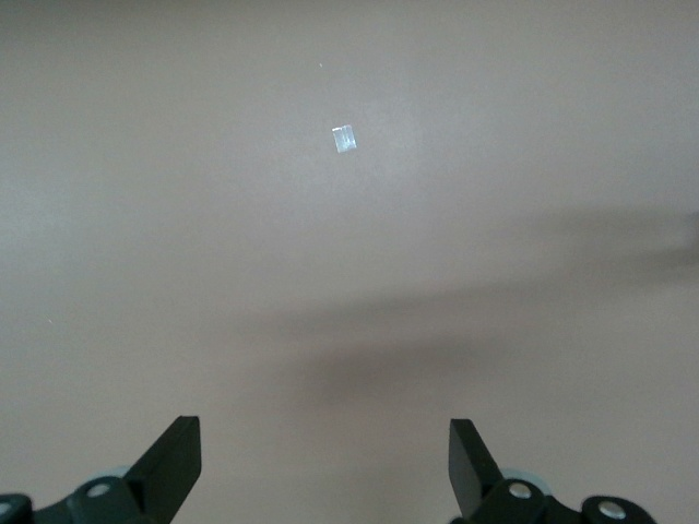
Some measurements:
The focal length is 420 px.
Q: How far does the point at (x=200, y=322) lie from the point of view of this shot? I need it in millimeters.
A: Close to 572 millimeters.
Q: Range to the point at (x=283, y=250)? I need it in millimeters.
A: I'd estimate 550 millimeters.
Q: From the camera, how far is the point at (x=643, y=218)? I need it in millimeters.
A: I'd estimate 520 millimeters.
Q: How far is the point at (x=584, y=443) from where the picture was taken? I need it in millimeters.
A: That's 568 millimeters.
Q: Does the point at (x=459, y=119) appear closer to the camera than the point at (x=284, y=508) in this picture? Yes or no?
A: yes
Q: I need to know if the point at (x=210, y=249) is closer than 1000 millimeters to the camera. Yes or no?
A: yes
